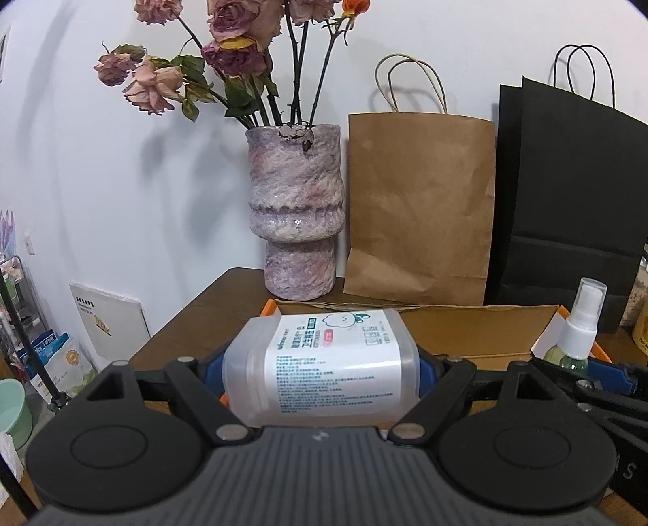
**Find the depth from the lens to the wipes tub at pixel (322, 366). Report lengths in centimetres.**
The camera is 9.6 cm from the wipes tub at pixel (322, 366).

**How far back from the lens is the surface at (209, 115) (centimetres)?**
That's 46.6 cm.

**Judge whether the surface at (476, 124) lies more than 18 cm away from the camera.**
Yes

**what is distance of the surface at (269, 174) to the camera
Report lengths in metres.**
I'd say 0.351 m.

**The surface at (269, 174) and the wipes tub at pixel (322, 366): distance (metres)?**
It comes to 0.301 m.

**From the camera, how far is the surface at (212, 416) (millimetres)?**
The camera is 64 mm from the surface at (212, 416).

